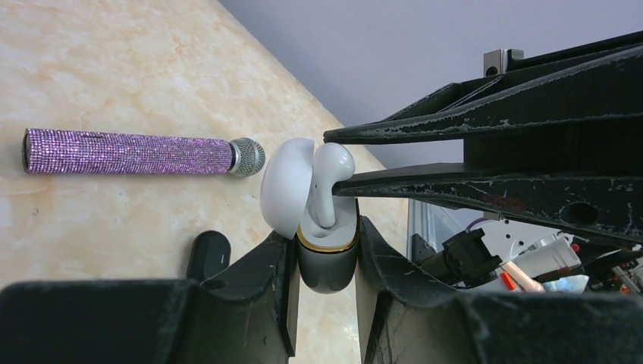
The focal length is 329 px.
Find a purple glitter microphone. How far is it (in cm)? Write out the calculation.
Position in the image: (129, 152)
Endpoints: (143, 174), (145, 134)
Span in the image = sqrt((145 - 143)^2 + (174 - 134)^2) = 40 px
Actual span: about 3.8 cm
Distance from the camera = focal length * actual span / span in the image = 329 * 3.8 / 40 = 31.3 cm
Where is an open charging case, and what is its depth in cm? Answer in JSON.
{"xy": [328, 262], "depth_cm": 11.0}
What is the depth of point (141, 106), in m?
0.39
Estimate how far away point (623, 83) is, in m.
0.09
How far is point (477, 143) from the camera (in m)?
0.15
